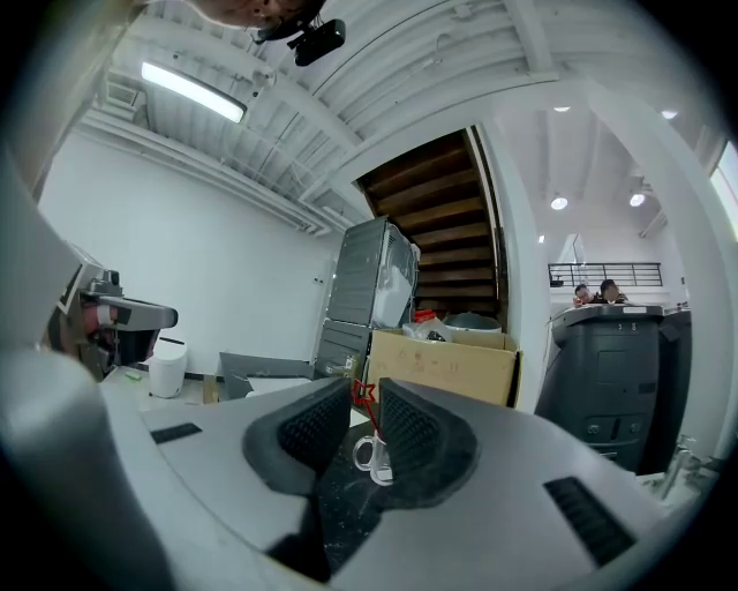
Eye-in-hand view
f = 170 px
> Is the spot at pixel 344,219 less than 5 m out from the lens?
Yes.
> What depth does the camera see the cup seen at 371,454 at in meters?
About 0.28 m.
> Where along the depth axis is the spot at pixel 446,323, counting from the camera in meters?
About 1.44 m.
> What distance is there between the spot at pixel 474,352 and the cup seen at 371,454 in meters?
About 0.37 m.
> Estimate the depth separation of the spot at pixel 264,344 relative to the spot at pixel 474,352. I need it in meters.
About 1.94 m.
